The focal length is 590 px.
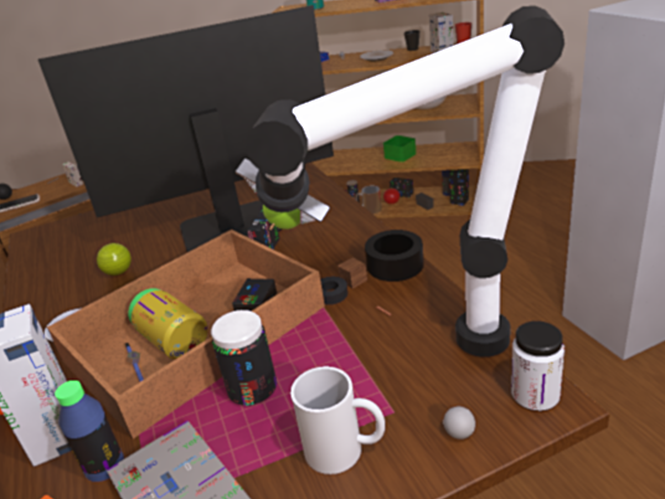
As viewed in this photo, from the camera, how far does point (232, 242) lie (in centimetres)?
118.8

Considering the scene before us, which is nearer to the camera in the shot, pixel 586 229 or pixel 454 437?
pixel 454 437

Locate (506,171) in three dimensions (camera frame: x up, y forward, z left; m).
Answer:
(0.098, 0.746, -0.221)

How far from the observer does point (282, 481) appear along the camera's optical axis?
2.472 ft

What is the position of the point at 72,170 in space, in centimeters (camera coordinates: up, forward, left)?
(31.2, 232.3, 102.9)

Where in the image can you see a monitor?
(182, 112)

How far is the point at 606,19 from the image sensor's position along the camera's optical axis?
4.995ft

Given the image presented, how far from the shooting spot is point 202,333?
97.2cm

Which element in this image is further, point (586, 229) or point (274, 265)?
point (586, 229)

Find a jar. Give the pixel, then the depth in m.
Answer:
[243, 358], 0.818 m

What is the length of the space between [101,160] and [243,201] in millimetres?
377

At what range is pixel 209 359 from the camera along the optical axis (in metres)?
0.900

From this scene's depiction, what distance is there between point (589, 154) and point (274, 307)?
3.941ft

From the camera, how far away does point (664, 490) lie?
4.909 ft

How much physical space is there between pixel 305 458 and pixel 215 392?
0.200 m

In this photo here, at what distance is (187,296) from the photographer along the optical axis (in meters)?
1.132

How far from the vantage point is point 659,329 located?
6.200 ft

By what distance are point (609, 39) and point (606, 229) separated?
54.9cm

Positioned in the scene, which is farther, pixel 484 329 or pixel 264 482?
pixel 484 329

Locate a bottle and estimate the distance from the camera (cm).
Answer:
(87, 432), 74.7 cm
